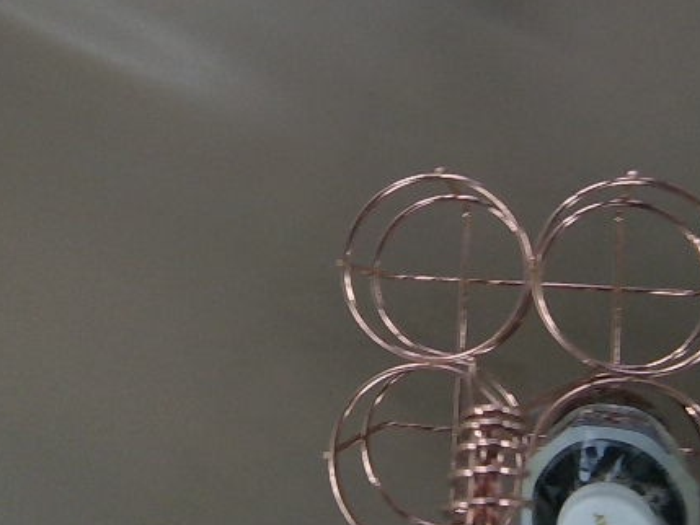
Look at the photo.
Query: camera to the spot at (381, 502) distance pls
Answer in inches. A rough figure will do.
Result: I'd say 22 inches.
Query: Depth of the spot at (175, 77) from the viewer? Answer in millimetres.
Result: The camera is 627 millimetres from the spot at (175, 77).
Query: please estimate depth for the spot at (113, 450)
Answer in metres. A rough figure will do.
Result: Maybe 0.58 metres.
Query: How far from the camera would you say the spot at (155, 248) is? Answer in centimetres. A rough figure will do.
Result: The camera is 60 centimetres from the spot at (155, 248).
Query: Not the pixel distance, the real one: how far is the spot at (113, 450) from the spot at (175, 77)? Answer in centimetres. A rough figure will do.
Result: 30 centimetres or so.
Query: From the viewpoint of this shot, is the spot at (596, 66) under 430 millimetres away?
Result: no
